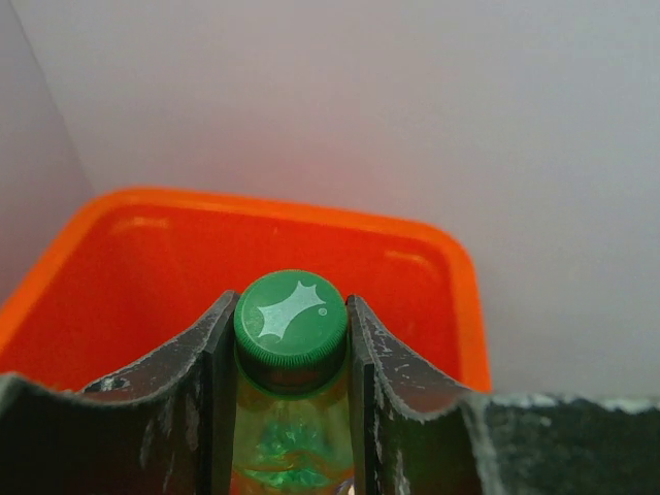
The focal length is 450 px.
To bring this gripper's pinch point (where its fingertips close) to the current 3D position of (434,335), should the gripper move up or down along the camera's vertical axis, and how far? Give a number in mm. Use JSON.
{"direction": "down", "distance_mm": 47}

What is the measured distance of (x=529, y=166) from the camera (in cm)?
40.6

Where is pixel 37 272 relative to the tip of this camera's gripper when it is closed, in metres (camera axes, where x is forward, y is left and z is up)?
(0.142, 0.186, 0.002)

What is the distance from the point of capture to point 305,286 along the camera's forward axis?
12.3 cm

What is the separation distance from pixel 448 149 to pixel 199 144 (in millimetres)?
244

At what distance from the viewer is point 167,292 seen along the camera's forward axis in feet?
1.35

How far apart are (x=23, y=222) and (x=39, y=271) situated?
152mm

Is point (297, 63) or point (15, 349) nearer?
point (15, 349)

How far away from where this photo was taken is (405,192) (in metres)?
0.45

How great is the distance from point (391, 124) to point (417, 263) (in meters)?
0.13

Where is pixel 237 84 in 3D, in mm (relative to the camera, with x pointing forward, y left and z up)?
(396, 83, 146)

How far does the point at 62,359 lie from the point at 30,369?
1.20 inches

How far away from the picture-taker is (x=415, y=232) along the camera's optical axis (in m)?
0.34

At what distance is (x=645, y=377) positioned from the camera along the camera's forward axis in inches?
23.08

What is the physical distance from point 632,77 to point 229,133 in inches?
13.46

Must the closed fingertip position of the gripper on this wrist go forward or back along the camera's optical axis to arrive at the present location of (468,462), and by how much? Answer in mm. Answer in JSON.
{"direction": "back", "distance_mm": 118}

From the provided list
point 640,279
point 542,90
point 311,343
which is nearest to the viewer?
point 311,343

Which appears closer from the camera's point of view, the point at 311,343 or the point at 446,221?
the point at 311,343

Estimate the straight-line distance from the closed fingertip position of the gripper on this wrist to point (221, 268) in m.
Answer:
0.26

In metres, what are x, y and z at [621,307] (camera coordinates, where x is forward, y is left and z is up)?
(0.506, -0.328, -0.068)

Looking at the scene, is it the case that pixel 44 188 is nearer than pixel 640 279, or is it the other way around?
pixel 44 188

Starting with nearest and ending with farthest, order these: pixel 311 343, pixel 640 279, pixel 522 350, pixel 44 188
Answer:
pixel 311 343 < pixel 44 188 < pixel 640 279 < pixel 522 350

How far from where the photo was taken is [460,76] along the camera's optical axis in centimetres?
36.2

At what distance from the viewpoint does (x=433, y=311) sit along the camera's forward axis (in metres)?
0.34

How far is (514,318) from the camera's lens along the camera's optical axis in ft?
1.80

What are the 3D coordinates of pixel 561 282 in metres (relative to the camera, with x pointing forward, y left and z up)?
(0.496, -0.256, -0.038)
